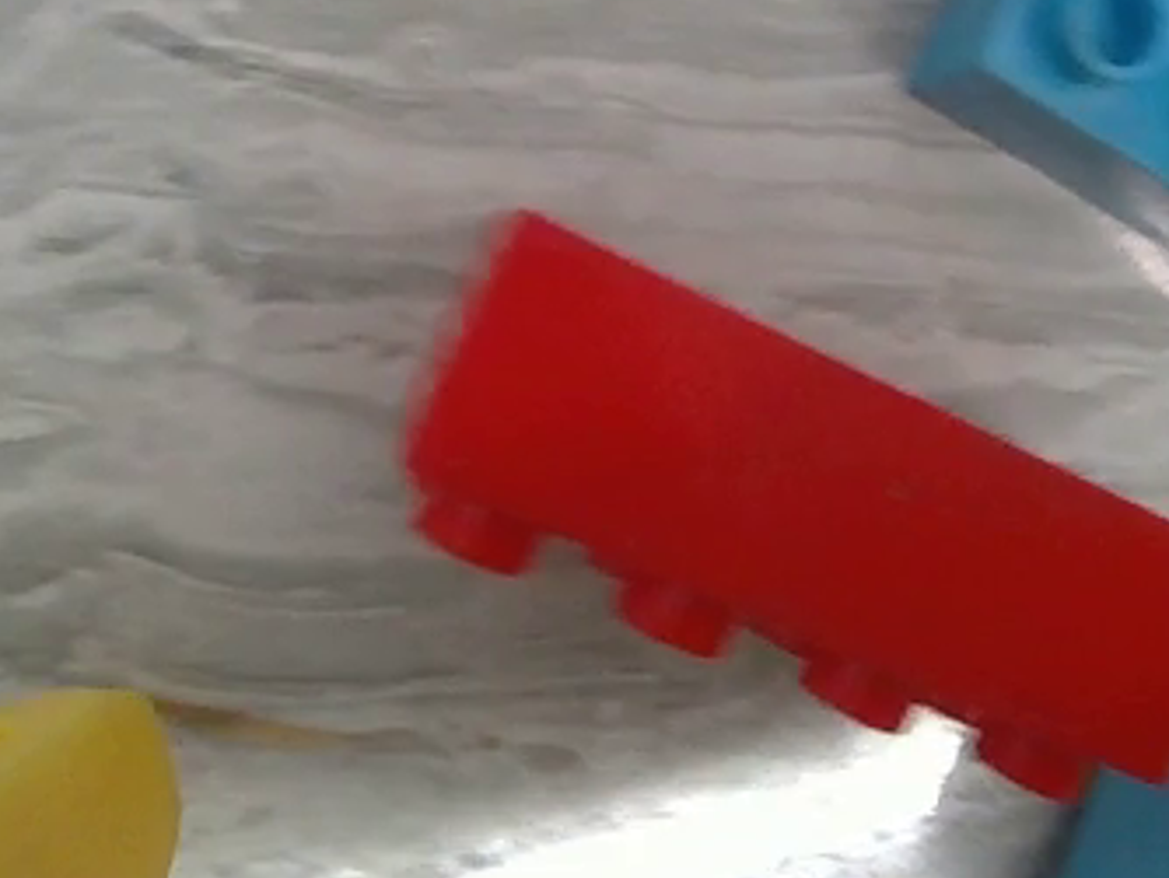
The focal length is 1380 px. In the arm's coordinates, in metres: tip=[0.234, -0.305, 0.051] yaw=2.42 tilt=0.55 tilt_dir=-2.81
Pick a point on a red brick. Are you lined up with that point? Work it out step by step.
Red brick: pixel (824, 540)
Where the gripper would land: (695, 640)
Gap right in the picture ≈ 0.002 m
Gap up in the picture ≈ 0.015 m
Picture right, in the arm's axes = (cos(yaw), sin(yaw)) = (cos(2.42), sin(2.42)) = (-0.751, 0.661)
Picture up, in the arm's axes = (-sin(yaw), cos(yaw)) = (-0.661, -0.751)
Move = gap right × picture right + gap up × picture up = 0.002 × (-0.751, 0.661) + 0.015 × (-0.661, -0.751) = (-0.011, -0.010) m
Target = tip + move = (0.234, -0.305) + (-0.011, -0.010) = (0.223, -0.315) m
Length of the move = √((-0.011)² + (-0.010)²) = 0.015 m
Lined up (within 0.02 m)? 0.015 < 0.02, so yes
